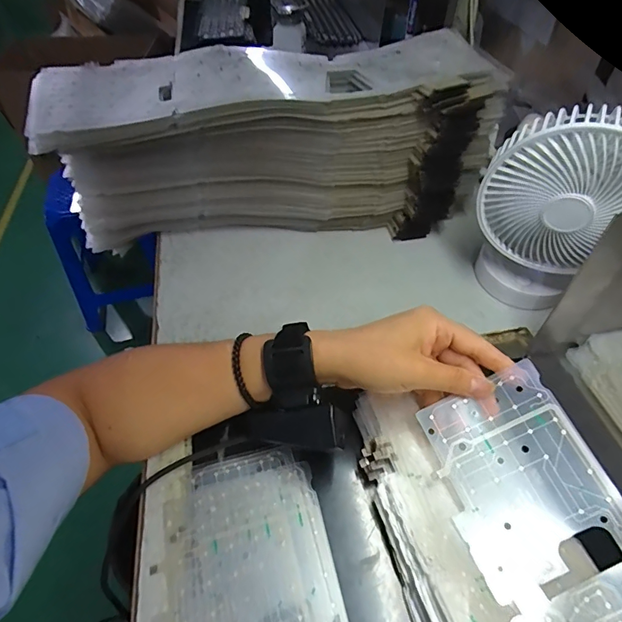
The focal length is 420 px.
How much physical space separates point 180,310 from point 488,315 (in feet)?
1.08

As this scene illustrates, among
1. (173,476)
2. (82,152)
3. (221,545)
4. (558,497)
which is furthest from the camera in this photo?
(82,152)

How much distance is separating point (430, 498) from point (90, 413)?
10.10 inches

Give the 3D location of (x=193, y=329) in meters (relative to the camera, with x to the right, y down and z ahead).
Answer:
(-0.121, 0.019, 0.435)

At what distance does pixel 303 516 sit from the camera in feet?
1.05

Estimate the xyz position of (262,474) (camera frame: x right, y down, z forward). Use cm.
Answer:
(-3.8, 13.1, 33.9)

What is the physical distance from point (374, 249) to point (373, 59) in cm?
20.5

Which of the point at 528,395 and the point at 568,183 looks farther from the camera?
the point at 568,183

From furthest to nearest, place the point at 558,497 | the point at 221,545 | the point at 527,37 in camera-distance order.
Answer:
the point at 527,37, the point at 221,545, the point at 558,497

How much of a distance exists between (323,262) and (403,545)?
300 mm

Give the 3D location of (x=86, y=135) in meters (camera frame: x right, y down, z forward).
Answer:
(-0.212, -0.166, 0.400)

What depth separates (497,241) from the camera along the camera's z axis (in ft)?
1.38

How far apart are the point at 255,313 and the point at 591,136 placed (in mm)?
323

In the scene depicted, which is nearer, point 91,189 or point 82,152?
point 82,152

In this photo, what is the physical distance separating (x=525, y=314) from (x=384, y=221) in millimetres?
192

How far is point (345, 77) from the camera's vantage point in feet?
1.50

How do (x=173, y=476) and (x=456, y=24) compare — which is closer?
(x=173, y=476)

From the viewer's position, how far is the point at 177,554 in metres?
0.30

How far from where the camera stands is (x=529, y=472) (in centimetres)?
28.7

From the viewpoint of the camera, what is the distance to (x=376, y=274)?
0.48 metres

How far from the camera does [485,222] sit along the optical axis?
409 millimetres

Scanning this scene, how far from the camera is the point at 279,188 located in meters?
0.48

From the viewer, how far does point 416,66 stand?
453 mm
